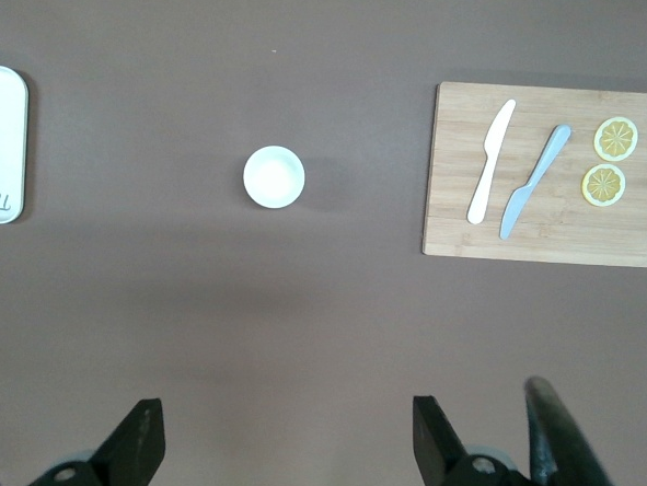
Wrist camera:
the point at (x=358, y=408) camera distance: 66 centimetres
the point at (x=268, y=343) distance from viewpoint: 64 centimetres
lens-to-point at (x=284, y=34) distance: 58 centimetres
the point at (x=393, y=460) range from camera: 67 centimetres
